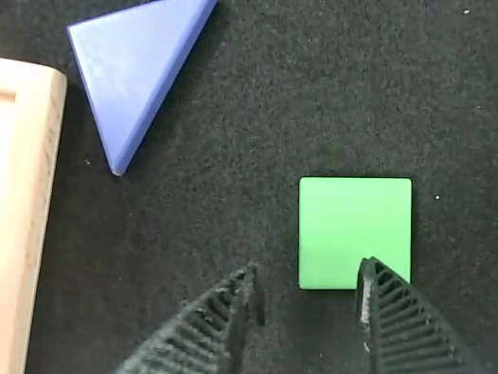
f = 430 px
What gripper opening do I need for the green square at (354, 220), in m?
0.035
